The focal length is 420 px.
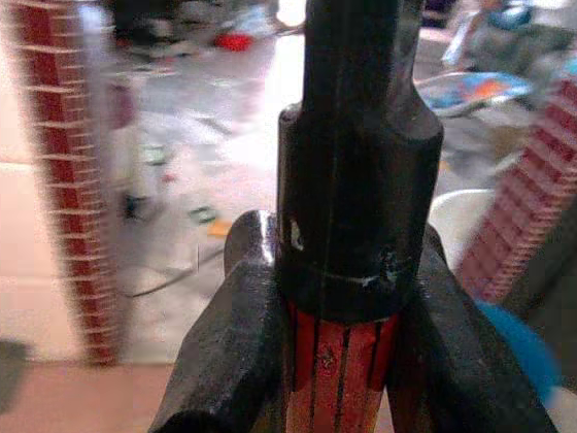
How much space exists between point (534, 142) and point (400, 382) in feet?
3.644

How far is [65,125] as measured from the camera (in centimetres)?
60.4

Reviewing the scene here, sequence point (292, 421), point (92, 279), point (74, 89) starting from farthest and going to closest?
point (92, 279), point (74, 89), point (292, 421)

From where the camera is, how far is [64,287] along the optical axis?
802 mm

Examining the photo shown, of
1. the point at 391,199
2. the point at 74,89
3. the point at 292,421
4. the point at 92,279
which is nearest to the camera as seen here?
the point at 391,199

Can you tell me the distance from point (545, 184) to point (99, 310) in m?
1.010

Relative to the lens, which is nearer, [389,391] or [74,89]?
[389,391]

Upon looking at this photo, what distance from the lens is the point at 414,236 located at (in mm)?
61

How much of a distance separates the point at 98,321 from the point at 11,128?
16.90 inches

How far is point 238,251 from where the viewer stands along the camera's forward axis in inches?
3.00

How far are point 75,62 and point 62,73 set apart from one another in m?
0.023

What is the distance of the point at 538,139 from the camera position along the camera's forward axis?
98.0 centimetres

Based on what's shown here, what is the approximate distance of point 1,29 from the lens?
0.512 metres

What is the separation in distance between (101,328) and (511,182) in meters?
1.037

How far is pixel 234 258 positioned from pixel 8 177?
704 mm

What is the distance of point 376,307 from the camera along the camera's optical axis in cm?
6.4

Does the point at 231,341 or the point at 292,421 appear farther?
the point at 292,421

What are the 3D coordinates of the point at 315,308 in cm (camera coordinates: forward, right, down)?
(6.6, 0.4, 1.5)

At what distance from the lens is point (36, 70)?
0.548m

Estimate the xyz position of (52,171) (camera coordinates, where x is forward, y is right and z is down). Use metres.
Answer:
(0.649, -0.360, -0.068)

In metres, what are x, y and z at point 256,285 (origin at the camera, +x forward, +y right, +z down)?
(0.064, -0.005, 0.011)

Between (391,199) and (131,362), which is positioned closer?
(391,199)

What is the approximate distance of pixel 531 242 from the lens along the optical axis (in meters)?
1.000
